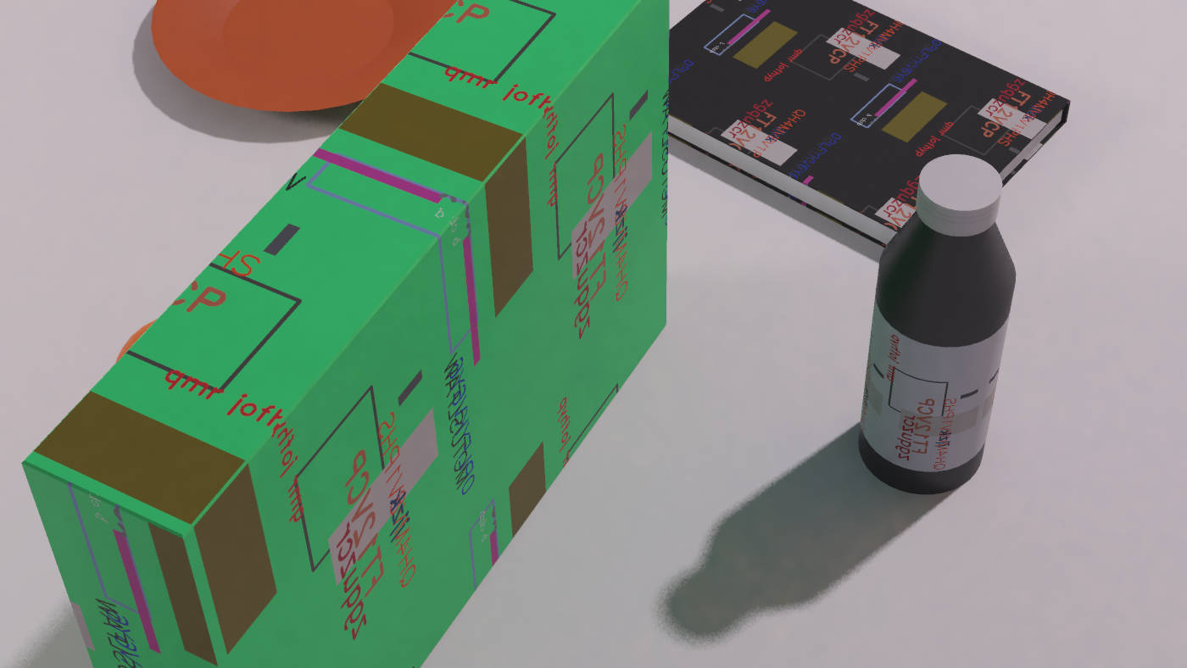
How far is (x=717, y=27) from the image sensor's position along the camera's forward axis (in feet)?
3.37

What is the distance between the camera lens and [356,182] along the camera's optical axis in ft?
2.26

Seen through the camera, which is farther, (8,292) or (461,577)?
(8,292)

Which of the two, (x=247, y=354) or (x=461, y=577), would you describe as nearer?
(x=247, y=354)

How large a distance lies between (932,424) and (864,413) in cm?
3.7

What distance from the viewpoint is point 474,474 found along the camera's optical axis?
0.77 m

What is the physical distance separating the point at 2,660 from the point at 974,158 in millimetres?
416

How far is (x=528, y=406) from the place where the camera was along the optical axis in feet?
2.61

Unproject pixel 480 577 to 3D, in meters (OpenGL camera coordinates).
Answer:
(-0.045, -0.096, -0.814)

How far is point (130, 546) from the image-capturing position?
61.1cm

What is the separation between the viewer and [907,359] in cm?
78.9

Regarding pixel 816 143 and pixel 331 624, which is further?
pixel 816 143

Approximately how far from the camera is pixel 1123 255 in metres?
0.93

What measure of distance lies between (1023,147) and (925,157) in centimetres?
4.7

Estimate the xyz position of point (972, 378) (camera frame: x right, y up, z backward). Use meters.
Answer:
(0.146, -0.017, -0.794)

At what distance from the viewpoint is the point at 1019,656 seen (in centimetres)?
79.0

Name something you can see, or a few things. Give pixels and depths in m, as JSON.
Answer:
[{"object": "book", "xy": [844, 105], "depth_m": 0.985}]

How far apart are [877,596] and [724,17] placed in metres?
0.35
